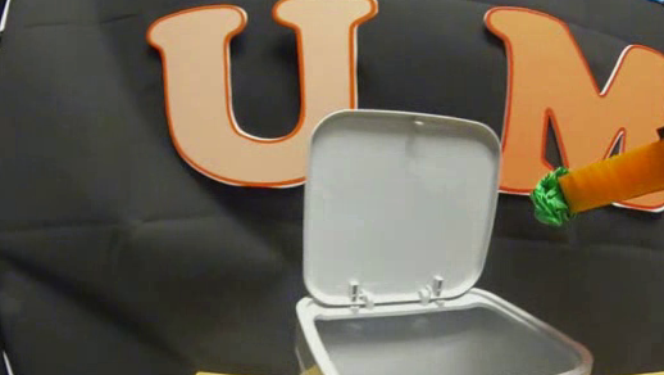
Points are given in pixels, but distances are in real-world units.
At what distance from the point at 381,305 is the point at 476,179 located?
181 mm

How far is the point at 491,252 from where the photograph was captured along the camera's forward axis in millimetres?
589

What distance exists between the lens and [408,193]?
1.321 ft

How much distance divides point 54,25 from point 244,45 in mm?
342

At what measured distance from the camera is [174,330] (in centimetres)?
66.1

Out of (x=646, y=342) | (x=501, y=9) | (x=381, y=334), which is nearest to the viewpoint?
(x=381, y=334)

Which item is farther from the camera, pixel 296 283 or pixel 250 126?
pixel 296 283

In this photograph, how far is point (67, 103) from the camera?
553 millimetres

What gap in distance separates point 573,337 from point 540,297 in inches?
5.28

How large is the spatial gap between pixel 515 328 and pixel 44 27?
833mm

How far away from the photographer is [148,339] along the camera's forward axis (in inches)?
25.56

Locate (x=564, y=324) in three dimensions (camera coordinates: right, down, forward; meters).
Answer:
(0.417, 0.243, 0.605)

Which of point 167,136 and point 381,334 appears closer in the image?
point 381,334

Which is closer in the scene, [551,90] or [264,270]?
[551,90]

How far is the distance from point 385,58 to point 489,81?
14.7cm

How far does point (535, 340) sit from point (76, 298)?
0.695 m

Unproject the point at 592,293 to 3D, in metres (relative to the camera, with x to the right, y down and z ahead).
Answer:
(0.458, 0.175, 0.592)

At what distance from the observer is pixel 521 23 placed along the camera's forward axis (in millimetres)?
522

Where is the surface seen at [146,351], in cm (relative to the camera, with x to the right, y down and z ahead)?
(-34.3, 32.6, 64.2)

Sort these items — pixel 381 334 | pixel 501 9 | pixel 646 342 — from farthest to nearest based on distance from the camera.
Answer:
pixel 646 342 > pixel 501 9 > pixel 381 334

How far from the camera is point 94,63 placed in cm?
56.1

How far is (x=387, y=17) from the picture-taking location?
1.762 feet

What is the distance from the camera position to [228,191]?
60.9cm
